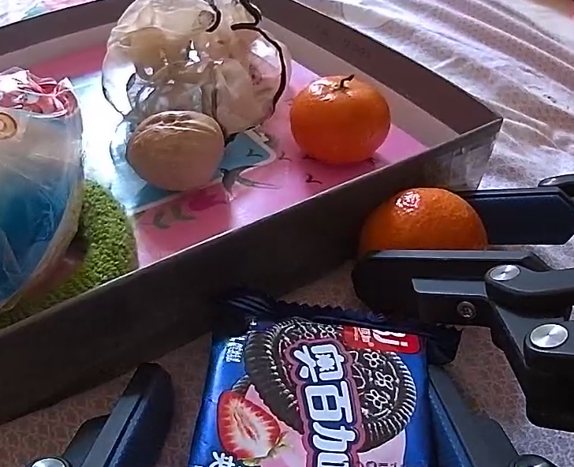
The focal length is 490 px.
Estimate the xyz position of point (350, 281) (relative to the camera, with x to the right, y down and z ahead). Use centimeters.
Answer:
(2.0, 1.5, 15.3)

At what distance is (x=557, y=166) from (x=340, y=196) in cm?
14.7

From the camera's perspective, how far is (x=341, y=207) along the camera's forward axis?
0.140 m

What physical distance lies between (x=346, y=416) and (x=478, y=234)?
2.89 inches

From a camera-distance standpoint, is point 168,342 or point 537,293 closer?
point 537,293

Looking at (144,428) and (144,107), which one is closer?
(144,428)

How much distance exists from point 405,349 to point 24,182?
0.097 metres

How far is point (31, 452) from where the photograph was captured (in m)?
0.102

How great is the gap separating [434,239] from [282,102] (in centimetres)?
12.0

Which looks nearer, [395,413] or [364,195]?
[395,413]

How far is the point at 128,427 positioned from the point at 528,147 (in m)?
0.223

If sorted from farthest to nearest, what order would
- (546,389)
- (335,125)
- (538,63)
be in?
1. (538,63)
2. (335,125)
3. (546,389)

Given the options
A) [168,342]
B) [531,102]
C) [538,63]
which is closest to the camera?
[168,342]

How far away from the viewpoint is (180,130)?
0.521 ft

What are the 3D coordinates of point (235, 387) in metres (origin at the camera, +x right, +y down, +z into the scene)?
(-0.011, 0.033, 0.099)

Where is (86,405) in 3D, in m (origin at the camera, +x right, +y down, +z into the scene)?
(-0.053, 0.045, 0.115)

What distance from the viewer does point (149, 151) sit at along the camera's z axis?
0.518ft

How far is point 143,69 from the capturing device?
0.642 ft

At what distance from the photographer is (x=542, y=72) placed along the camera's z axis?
1.000 ft

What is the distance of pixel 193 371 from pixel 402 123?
5.78 inches

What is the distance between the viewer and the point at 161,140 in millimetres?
157

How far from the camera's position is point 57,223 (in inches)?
4.15

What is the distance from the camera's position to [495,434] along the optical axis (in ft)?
0.273
